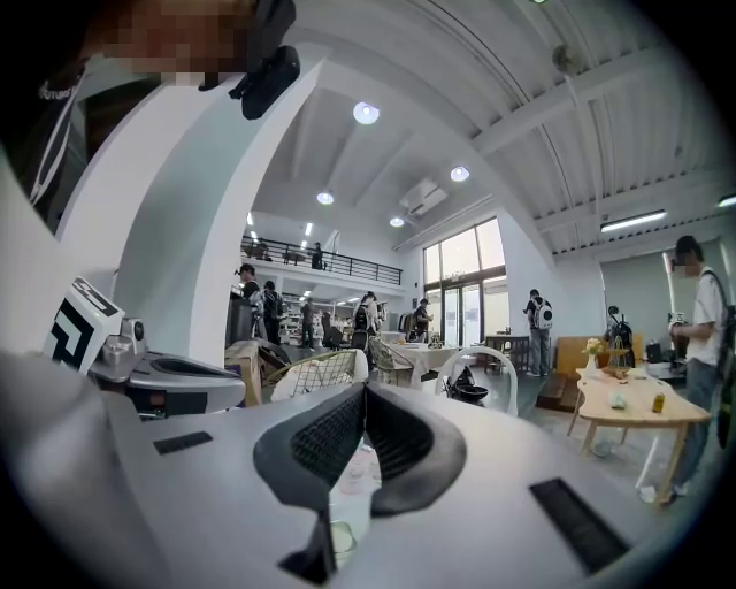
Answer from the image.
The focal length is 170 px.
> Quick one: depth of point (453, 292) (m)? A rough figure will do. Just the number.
5.5
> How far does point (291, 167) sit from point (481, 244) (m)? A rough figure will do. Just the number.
6.5
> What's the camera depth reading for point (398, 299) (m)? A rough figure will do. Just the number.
7.4
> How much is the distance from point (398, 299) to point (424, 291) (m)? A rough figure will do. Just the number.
1.3
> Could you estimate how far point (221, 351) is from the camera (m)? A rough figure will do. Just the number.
0.4
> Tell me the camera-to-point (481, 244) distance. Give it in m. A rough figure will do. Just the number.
4.8
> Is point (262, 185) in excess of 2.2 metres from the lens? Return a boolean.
true
